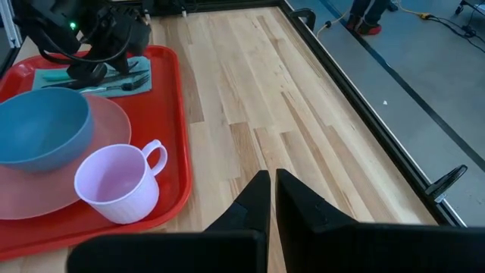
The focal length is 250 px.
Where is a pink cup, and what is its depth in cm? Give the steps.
Position in the image: (115, 182)
Opposite edges: (117, 144), (127, 223)
Span in the image = sqrt((127 - 117)^2 + (223 - 144)^2) = 80 px
Actual span: about 10.8 cm
Depth = focal length * actual span / span in the image = 250 * 10.8 / 80 = 33.8 cm
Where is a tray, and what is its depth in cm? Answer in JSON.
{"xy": [51, 231], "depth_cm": 33.9}
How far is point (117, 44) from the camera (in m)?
0.41
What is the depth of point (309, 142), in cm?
46.9
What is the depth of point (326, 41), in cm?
234.0
